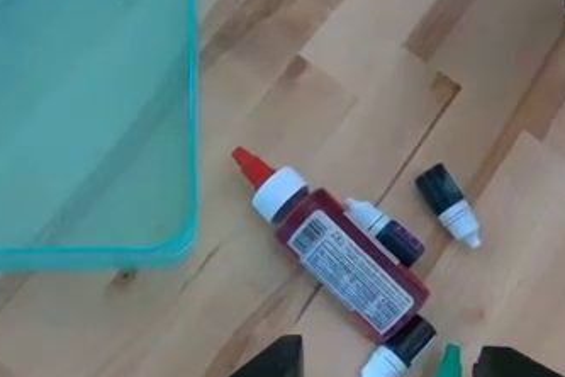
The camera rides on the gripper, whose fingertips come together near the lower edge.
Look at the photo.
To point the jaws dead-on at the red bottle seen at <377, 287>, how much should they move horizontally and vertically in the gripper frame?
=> right by 4mm / down by 42mm
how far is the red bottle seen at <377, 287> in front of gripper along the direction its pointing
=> 143mm
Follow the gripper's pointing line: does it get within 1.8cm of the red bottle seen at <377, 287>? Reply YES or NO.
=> NO
